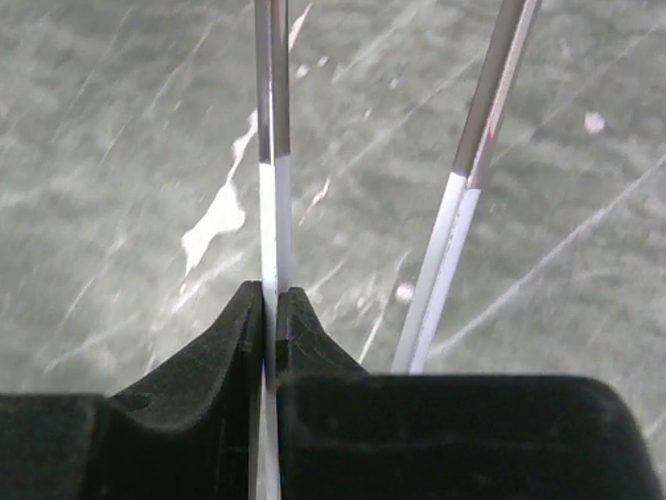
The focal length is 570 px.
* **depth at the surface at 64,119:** 23.1 cm
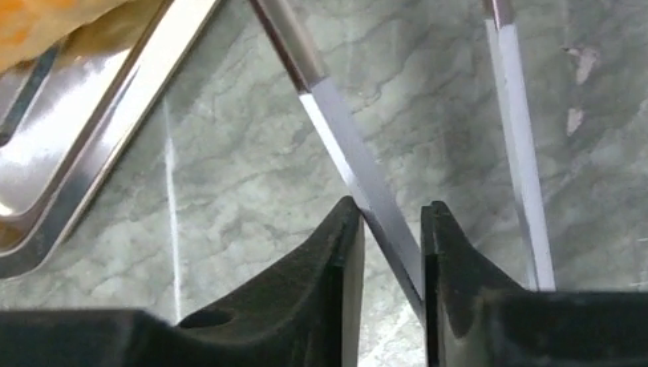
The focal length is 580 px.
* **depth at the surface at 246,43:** 17.8 cm
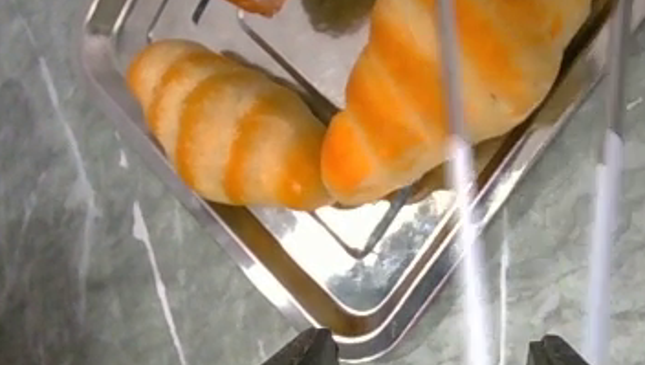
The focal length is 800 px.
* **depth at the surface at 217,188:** 37.2 cm
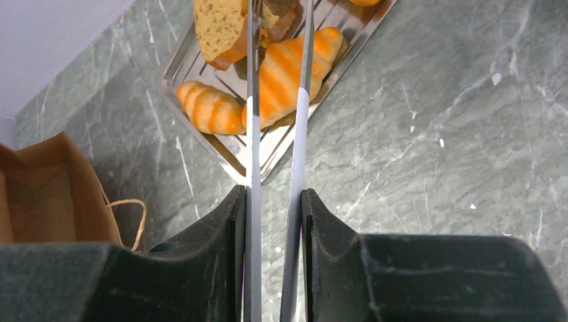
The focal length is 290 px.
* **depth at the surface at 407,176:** 30.5 cm
